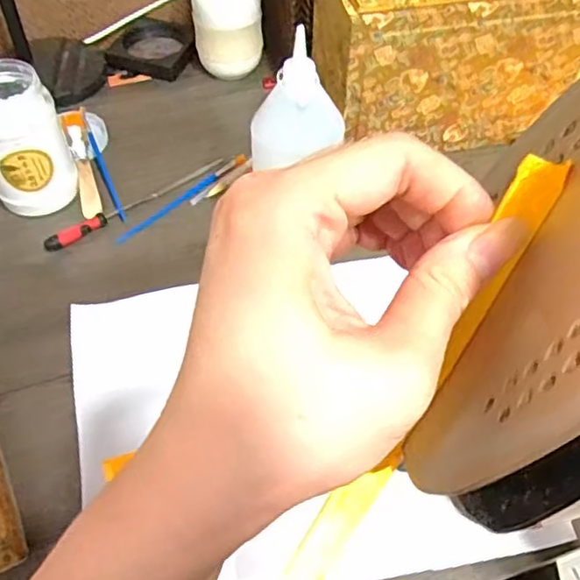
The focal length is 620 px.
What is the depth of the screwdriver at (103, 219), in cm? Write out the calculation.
Opposite edges: (43, 248), (223, 159)
Real span across the line of sight ≈ 19.5 cm
Span in pixels = √((223 − 43)² + (248 − 159)²) = 201 px
Depth = focal length × real span / span in pixels = 620 × 19.5 / 201 = 60.1 cm
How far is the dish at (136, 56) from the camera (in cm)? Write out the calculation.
Opposite edges: (112, 42), (191, 60)
Real span across the line of sight ≈ 9.9 cm
Span in pixels = √((191 − 112)² + (60 − 42)²) = 81 px
Depth = focal length × real span / span in pixels = 620 × 9.9 / 81 = 75.8 cm
